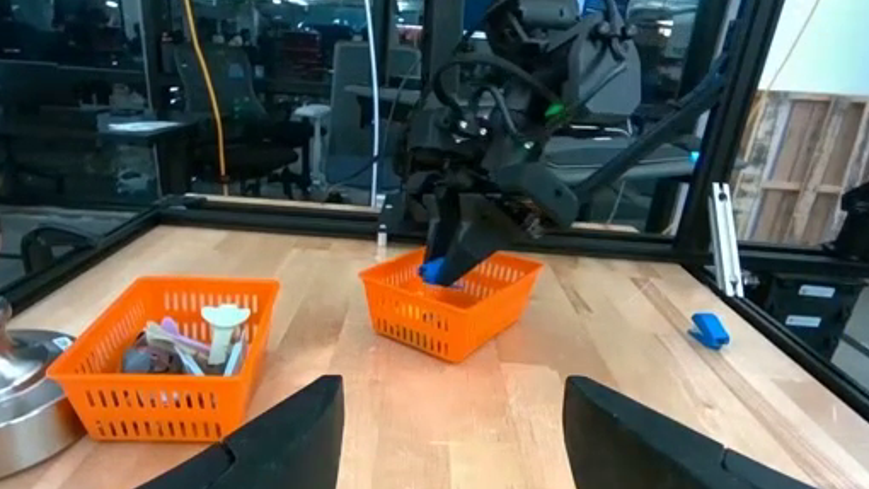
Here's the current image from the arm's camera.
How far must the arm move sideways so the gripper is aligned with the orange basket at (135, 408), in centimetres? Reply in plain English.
The arm's lateral step to align the jaws with the orange basket at (135, 408) is 17.0 centimetres to the left.
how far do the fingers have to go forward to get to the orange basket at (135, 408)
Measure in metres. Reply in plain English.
To be level with the orange basket at (135, 408), the gripper must still advance 0.191 metres.
